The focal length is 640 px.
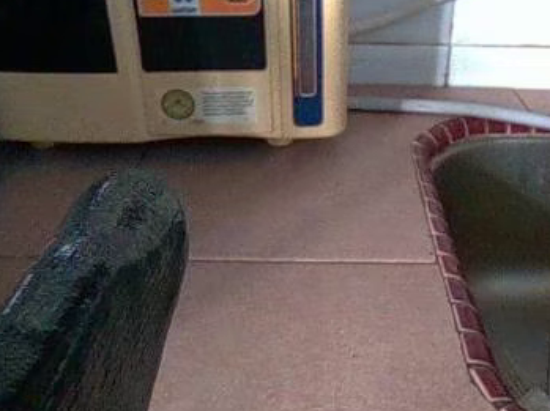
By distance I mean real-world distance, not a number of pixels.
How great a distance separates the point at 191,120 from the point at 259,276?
122 mm

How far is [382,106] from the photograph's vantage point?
18.94 inches

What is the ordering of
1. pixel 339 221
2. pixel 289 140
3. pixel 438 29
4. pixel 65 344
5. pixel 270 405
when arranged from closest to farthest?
1. pixel 65 344
2. pixel 270 405
3. pixel 339 221
4. pixel 289 140
5. pixel 438 29

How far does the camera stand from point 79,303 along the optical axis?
0.229ft

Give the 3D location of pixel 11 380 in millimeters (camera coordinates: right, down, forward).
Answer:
(-24, 16, 62)

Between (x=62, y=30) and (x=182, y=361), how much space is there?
0.204 metres

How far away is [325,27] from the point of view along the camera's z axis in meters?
0.361

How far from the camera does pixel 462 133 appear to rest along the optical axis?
0.465 m

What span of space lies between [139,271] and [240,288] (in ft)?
0.721

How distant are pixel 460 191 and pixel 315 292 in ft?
0.702

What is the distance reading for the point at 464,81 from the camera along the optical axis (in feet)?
1.751

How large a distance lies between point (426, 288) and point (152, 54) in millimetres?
199

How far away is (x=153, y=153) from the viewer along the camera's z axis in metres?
0.423

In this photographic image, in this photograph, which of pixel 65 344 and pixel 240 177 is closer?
pixel 65 344

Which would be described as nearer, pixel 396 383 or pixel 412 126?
pixel 396 383

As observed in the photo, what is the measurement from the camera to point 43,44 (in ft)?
1.200

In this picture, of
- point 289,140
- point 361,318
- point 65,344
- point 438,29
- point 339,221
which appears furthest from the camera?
point 438,29

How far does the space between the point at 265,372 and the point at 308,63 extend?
0.190m

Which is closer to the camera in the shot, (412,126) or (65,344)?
(65,344)

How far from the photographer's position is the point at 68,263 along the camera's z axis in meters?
0.076

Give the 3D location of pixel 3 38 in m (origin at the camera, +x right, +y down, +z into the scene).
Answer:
(-0.147, -0.092, 0.365)

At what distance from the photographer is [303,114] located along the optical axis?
1.260 feet

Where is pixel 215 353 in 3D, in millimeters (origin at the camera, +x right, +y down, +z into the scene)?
(-23, 59, 262)
